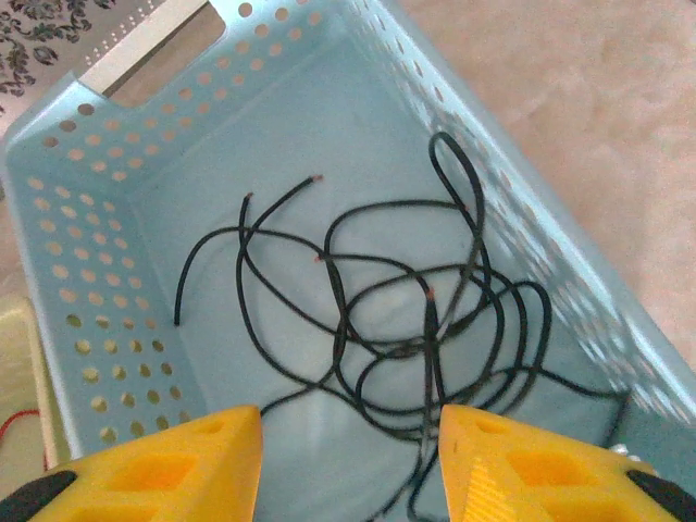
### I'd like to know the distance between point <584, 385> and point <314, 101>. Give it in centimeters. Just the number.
21.4

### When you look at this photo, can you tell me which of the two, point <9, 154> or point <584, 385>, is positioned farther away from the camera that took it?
point <9, 154>

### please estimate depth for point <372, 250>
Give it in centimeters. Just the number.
23.5

